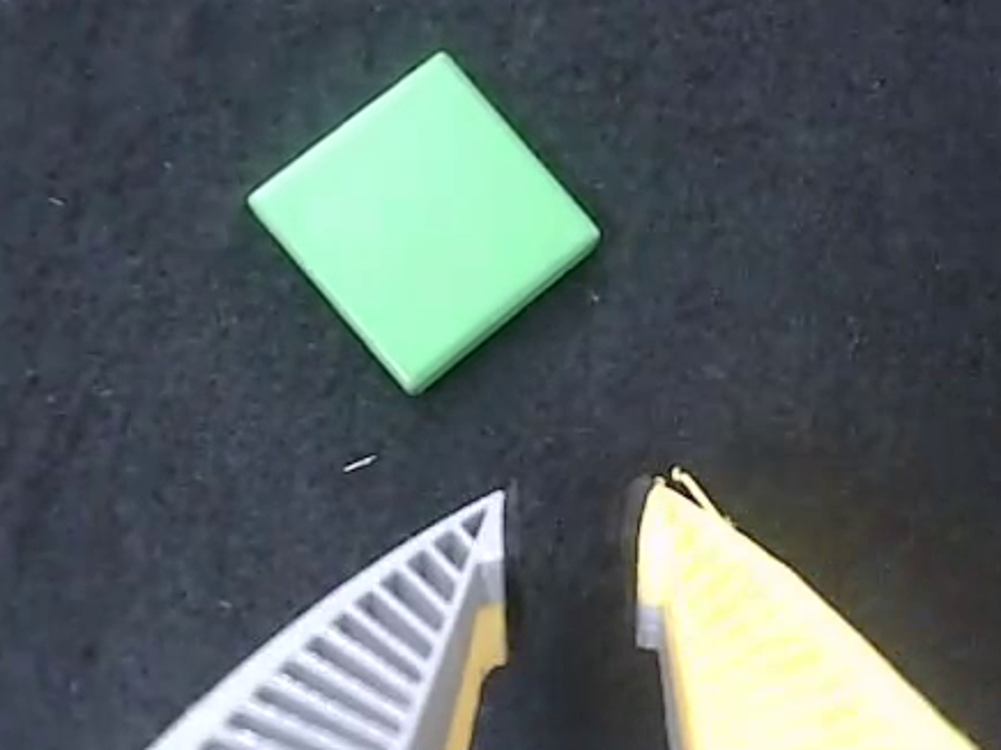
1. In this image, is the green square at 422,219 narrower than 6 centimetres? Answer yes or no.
Yes.
